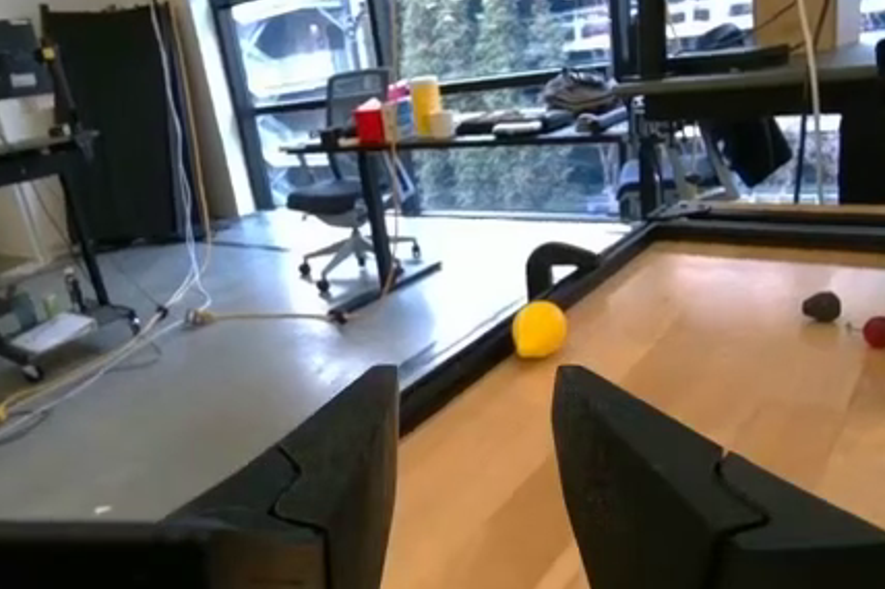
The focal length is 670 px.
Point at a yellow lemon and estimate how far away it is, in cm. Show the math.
Position in the image: (540, 319)
Edges: (539, 302), (539, 356)
Size in the image = 356 - 302 = 54 px
True size ≈ 4.3 cm
Distance = focal length · true size / size in the image = 670 · 4.3 / 54 = 53.4 cm
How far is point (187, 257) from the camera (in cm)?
381.1
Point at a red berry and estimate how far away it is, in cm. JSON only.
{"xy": [879, 327], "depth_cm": 47.3}
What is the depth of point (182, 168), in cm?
383.9
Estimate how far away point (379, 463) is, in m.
0.08
